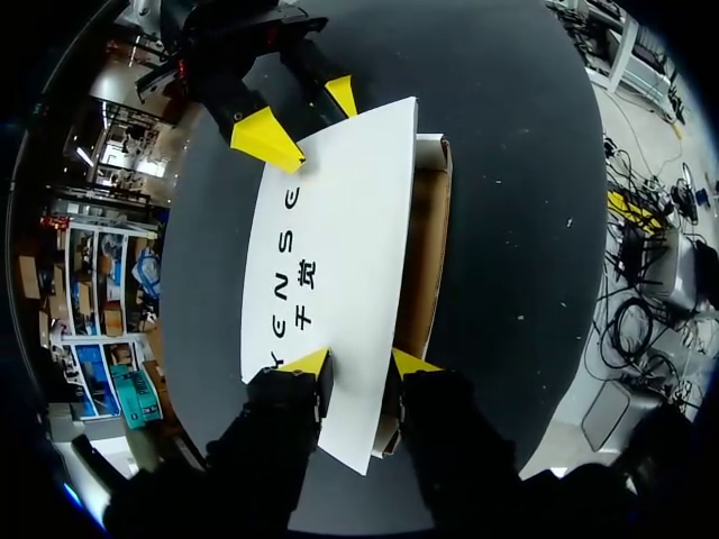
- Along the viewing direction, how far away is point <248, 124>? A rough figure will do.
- About 9 cm.
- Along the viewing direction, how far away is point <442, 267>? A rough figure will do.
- About 14 cm.
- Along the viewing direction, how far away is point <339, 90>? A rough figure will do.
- About 11 cm.
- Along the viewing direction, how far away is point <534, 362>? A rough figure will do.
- About 11 cm.
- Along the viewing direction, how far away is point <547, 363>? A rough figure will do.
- About 11 cm.
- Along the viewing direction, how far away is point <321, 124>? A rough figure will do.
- About 20 cm.
